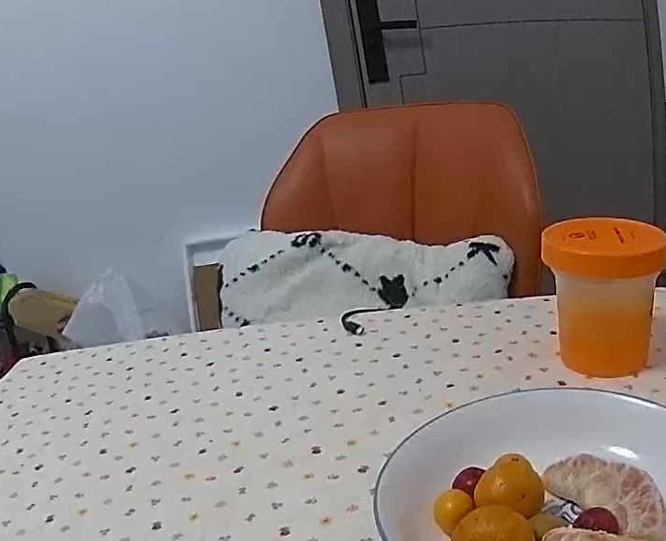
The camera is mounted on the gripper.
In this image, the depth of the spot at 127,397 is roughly 613 mm.
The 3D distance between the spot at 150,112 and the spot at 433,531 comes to 1720 mm.
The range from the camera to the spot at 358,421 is 509 mm.
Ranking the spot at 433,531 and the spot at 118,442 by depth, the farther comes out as the spot at 118,442.
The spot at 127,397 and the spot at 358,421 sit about 233 mm from each other.
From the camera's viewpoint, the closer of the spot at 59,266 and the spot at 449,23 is the spot at 449,23.
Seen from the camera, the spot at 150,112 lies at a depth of 1877 mm.
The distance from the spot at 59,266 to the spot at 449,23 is 1333 mm.
